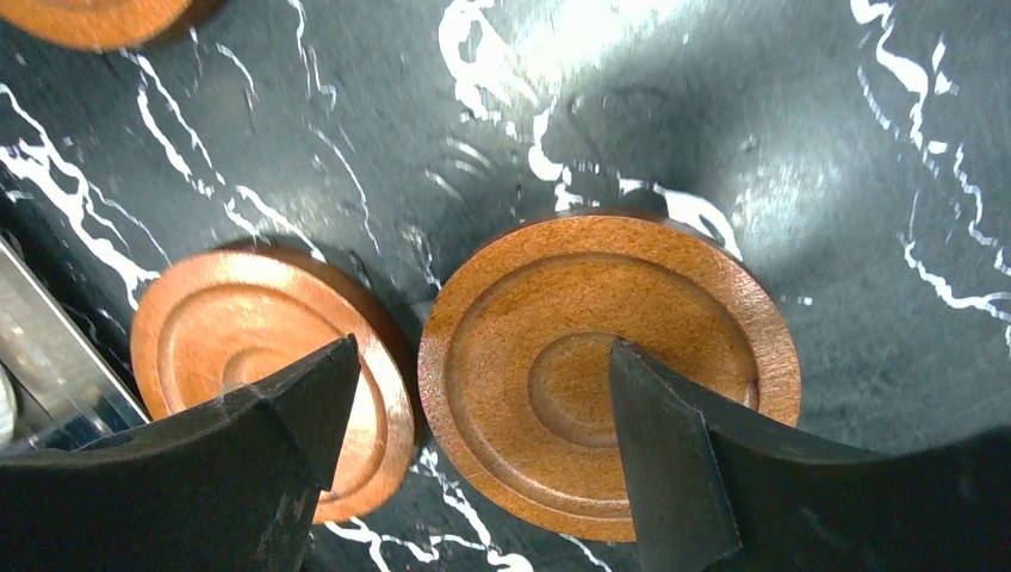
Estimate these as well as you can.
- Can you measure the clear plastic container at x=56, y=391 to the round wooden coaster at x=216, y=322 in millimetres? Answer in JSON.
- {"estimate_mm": 107}
